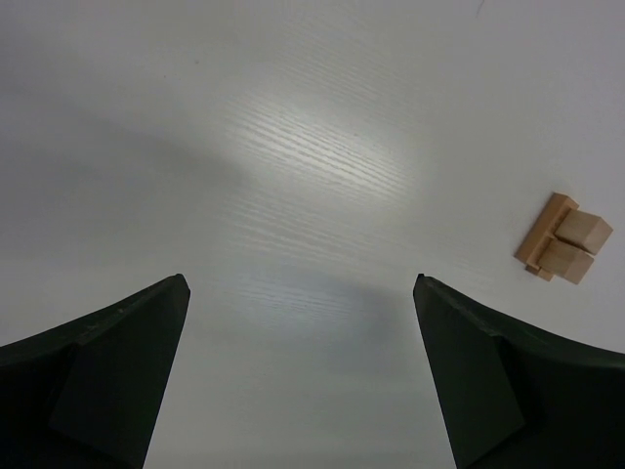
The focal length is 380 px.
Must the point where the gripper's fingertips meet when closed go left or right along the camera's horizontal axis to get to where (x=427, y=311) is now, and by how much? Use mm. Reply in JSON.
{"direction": "right", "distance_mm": 45}

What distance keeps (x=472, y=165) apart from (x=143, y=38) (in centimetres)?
26.5

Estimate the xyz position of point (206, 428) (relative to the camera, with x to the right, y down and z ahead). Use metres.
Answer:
(-0.093, 0.164, 0.323)

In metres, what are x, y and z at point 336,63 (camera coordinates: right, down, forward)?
(0.014, -0.116, 0.259)

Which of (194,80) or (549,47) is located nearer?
(194,80)

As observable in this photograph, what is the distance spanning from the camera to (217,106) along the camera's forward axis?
0.241 metres

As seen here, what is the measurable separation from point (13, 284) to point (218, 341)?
0.454 ft

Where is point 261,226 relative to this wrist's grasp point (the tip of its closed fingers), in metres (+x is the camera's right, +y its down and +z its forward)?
(-0.033, -0.025, 0.130)

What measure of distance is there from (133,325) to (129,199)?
0.160 m

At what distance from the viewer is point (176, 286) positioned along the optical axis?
136mm

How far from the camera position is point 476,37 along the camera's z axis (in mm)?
290

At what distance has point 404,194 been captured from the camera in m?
0.314

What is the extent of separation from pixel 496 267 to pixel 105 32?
374 millimetres

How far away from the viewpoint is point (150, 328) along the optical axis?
0.379 feet

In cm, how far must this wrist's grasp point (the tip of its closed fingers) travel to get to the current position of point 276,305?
16.4

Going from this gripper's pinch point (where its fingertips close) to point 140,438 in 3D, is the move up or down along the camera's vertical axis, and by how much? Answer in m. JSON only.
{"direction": "down", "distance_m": 0.039}

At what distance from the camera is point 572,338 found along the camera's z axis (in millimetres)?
479

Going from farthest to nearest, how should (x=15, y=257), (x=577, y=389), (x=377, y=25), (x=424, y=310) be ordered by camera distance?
1. (x=377, y=25)
2. (x=15, y=257)
3. (x=424, y=310)
4. (x=577, y=389)

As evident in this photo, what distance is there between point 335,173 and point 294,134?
1.71 inches

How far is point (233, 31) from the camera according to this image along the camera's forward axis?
23.0 centimetres

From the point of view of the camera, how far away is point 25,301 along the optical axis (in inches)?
9.41

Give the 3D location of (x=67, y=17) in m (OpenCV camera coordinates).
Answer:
(-0.131, -0.115, 0.200)

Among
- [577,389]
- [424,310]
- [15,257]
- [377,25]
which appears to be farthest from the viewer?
[377,25]

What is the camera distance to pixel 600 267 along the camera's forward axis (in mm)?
448

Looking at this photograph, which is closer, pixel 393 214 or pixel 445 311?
pixel 445 311

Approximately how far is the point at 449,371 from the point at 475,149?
262 millimetres

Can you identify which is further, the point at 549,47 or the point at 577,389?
the point at 549,47
